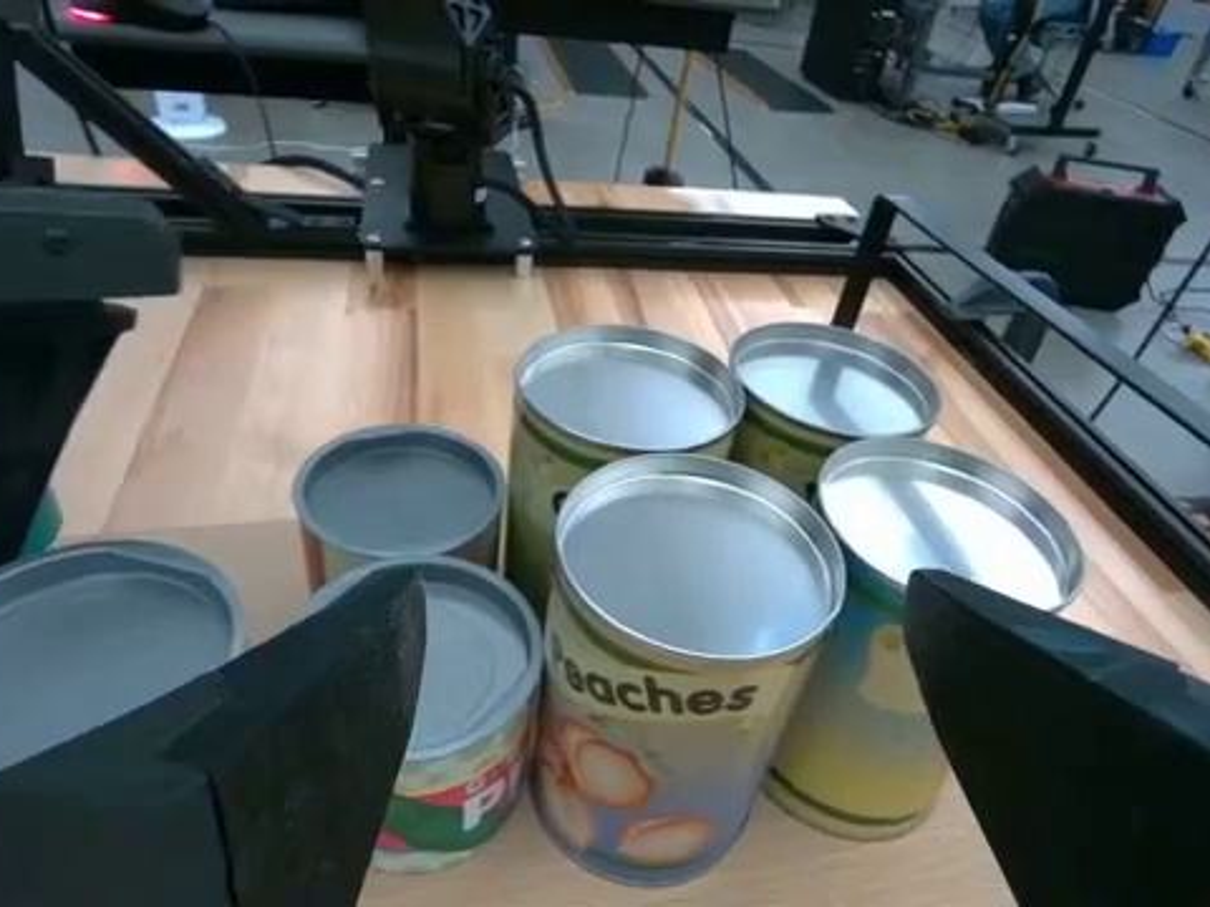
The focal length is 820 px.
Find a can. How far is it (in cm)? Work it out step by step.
Position in the image: (699, 558)
Opposite edges: (547, 655), (800, 686)
Apparent size = √((800 − 547)² + (686 − 655)²) = 255 px
Actual size ≈ 5.8 cm
Distance from the camera = focal length × actual size ÷ apparent size = 820 × 5.8 ÷ 255 = 18.7 cm
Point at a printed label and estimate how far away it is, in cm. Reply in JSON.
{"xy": [654, 744], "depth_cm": 18.4}
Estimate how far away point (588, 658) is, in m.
0.180
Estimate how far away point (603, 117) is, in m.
3.447
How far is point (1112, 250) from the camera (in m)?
2.623
